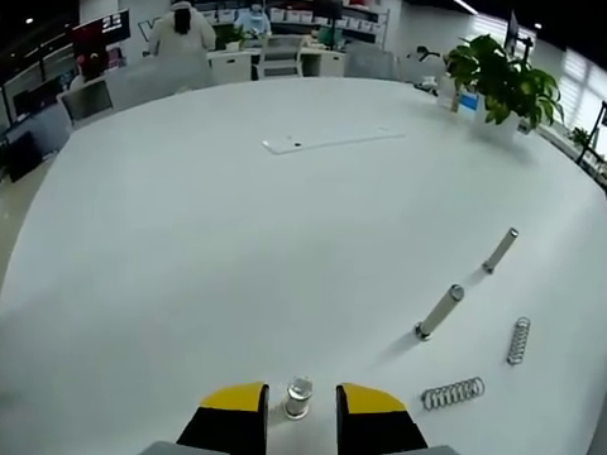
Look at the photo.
Compare the depth of the point at (x=342, y=145) and the point at (x=272, y=202). Which is farther? -> the point at (x=342, y=145)
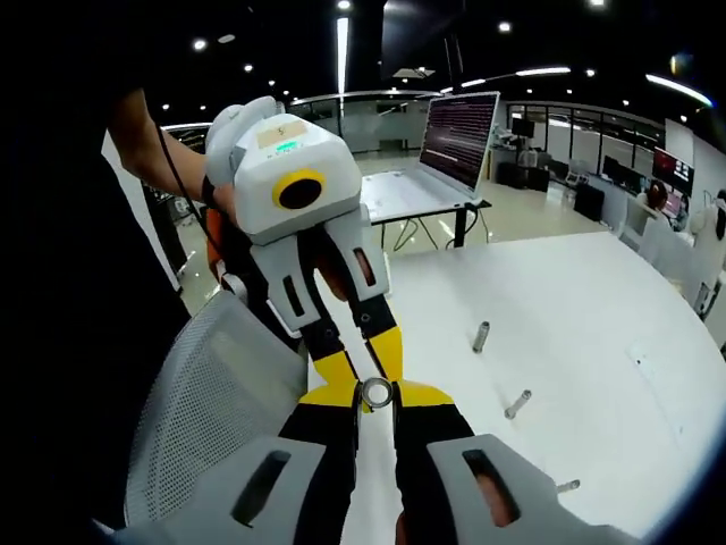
Compare the depth of the point at (x=179, y=266) and the point at (x=521, y=214). Which is farther? -> the point at (x=521, y=214)
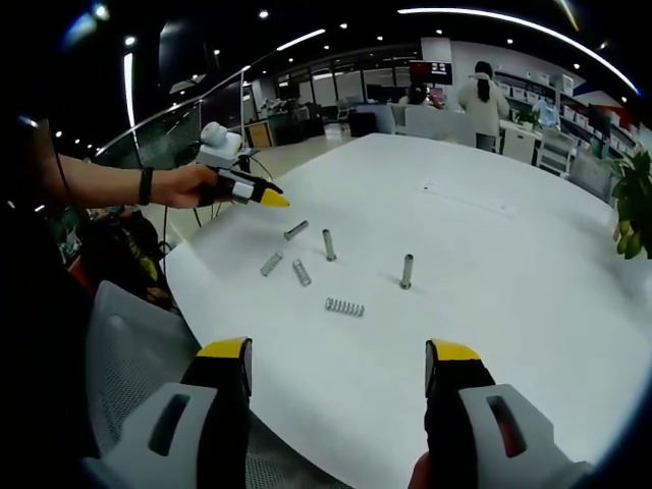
Compare the depth of the point at (x=195, y=123) and the point at (x=199, y=333). Which is farther? -> the point at (x=195, y=123)
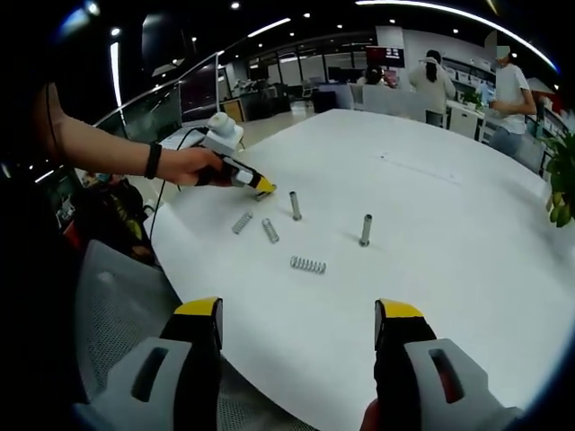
Compare the depth of the point at (x=448, y=217) and the point at (x=275, y=328). Which is farther? -> the point at (x=448, y=217)
